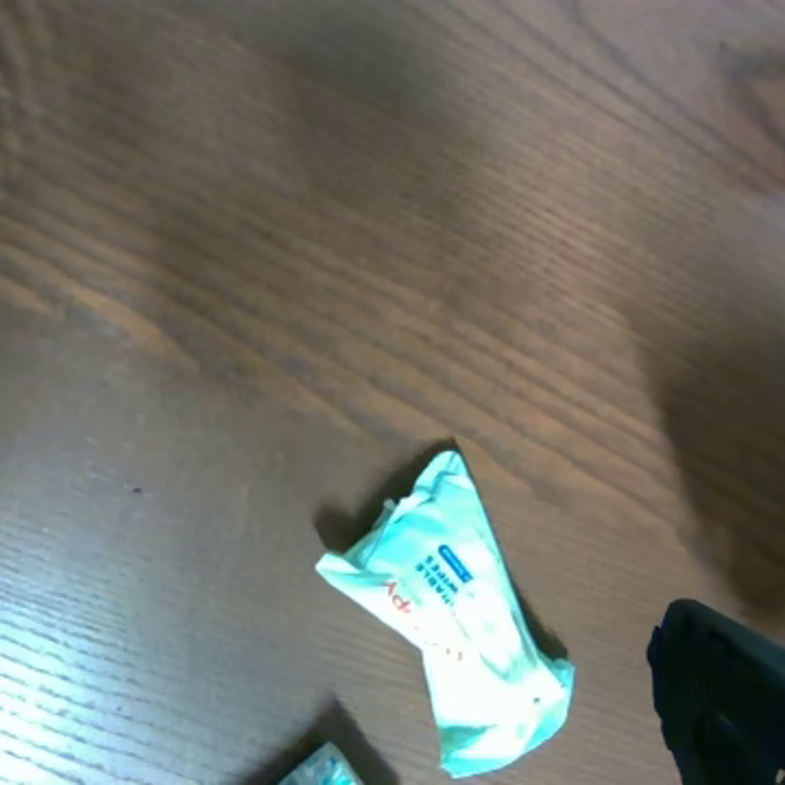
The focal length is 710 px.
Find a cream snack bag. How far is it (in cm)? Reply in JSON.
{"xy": [424, 574], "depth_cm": 27.5}
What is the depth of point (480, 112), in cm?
33.2
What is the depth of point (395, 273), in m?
0.318
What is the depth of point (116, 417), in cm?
28.8
